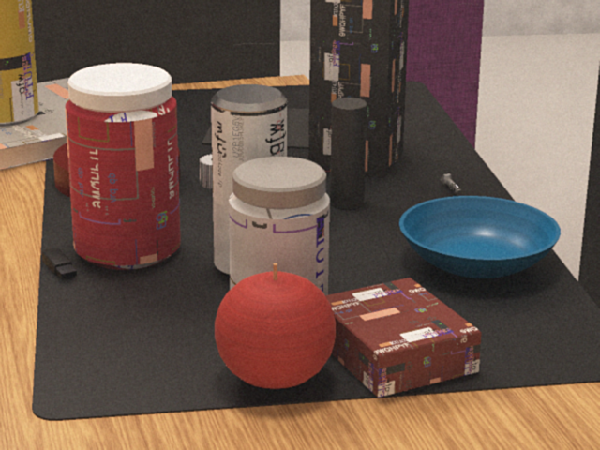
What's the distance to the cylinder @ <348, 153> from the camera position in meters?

1.085 meters.

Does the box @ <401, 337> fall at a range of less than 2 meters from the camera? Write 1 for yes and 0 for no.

1

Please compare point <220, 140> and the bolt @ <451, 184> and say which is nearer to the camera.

Point <220, 140>.

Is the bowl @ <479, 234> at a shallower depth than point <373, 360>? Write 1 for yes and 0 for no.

0

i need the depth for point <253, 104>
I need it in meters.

0.929 meters.

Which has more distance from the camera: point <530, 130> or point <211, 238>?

Point <530, 130>.

